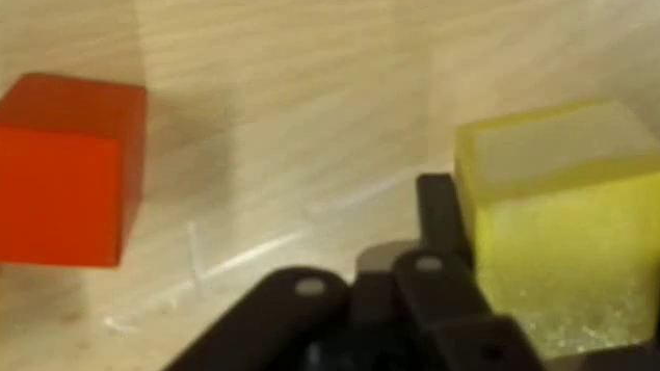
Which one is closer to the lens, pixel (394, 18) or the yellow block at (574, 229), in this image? The yellow block at (574, 229) is closer to the camera.
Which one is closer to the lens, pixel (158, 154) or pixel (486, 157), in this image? Pixel (486, 157) is closer to the camera.
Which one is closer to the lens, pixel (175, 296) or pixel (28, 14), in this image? Pixel (28, 14) is closer to the camera.
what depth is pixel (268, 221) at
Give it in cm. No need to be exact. Its depth is about 21 cm.
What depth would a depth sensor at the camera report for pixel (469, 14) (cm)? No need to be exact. That's 19 cm.
